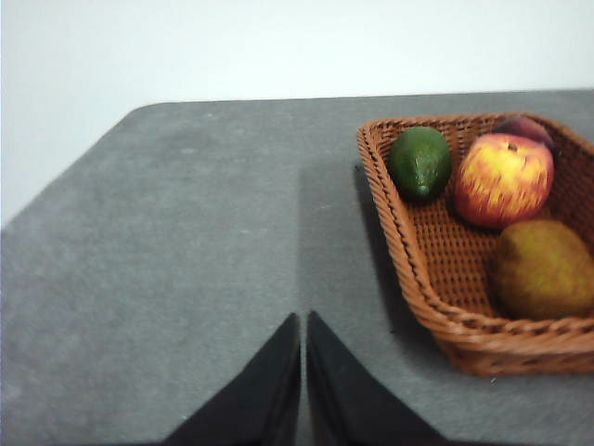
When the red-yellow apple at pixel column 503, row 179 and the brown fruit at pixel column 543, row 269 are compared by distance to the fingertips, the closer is the brown fruit.
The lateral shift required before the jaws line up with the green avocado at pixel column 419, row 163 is 0.097 metres right.
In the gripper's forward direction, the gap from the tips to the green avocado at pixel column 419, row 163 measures 0.247 metres.
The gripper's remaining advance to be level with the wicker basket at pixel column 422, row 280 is 0.094 metres.
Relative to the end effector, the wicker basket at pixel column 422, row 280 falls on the right.
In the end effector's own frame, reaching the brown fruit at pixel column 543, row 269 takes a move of 0.134 metres right, 0.038 metres down and 0.111 metres forward.
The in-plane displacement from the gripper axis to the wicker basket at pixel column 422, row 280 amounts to 0.062 metres right and 0.036 metres down.
